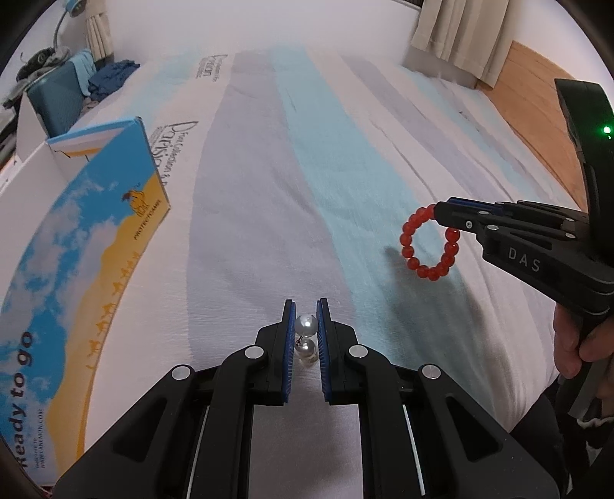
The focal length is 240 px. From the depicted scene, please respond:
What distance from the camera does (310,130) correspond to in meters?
0.391

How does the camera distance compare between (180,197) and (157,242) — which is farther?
(180,197)

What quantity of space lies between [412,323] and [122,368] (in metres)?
0.272

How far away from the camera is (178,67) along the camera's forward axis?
585 millimetres

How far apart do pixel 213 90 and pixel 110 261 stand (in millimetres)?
570

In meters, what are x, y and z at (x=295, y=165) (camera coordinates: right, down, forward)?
(-0.013, -0.123, 0.318)

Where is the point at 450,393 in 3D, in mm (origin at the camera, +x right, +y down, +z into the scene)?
(46, 44, 54)

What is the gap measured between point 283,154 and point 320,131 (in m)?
0.117

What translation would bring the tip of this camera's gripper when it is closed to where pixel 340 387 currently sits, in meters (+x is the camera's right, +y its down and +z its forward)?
(0.012, 0.009, -0.063)

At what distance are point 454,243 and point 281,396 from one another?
178 mm

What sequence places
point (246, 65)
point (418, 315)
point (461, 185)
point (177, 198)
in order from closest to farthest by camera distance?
1. point (418, 315)
2. point (177, 198)
3. point (461, 185)
4. point (246, 65)

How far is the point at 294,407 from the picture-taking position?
154mm

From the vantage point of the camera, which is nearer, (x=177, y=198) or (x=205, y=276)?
(x=205, y=276)

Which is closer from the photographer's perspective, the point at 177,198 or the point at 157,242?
the point at 157,242

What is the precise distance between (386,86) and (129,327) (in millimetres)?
950

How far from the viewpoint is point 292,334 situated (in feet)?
0.338

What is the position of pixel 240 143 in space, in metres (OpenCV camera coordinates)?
(-0.104, -0.175, 0.341)

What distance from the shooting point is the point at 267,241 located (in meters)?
0.235

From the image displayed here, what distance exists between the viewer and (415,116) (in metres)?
0.553

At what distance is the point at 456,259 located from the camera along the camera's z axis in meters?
0.252

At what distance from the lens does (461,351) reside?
0.192m

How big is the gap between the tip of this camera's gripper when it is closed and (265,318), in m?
0.071

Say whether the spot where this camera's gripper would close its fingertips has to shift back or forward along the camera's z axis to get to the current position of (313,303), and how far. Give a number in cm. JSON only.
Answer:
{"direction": "forward", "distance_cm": 7.3}

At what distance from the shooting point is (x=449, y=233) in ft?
0.557

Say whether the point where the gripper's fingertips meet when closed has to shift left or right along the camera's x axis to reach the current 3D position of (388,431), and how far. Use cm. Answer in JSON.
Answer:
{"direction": "right", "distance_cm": 2.1}

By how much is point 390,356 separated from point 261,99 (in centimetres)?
56.3

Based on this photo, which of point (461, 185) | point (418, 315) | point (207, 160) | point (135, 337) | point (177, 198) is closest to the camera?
point (135, 337)
